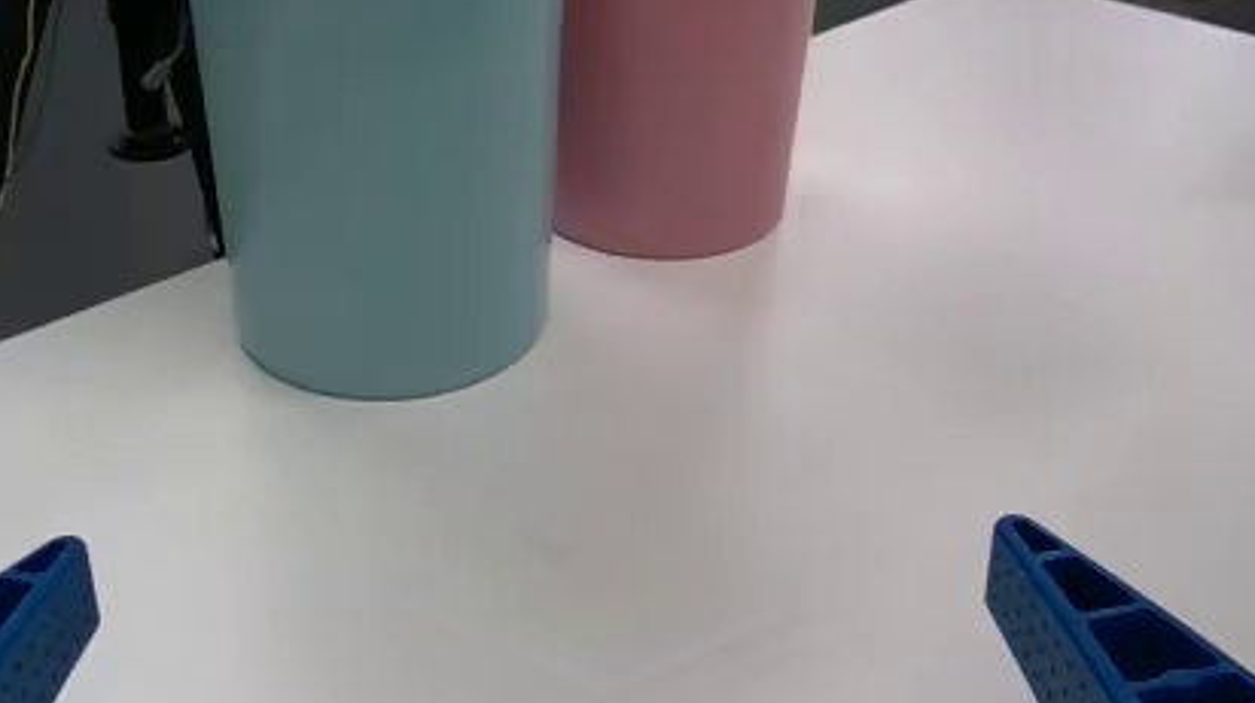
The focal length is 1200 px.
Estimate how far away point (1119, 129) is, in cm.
79.7
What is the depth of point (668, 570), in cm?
43.6
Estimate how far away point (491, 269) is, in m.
0.51
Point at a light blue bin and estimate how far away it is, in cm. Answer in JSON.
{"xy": [376, 47], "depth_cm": 43.8}
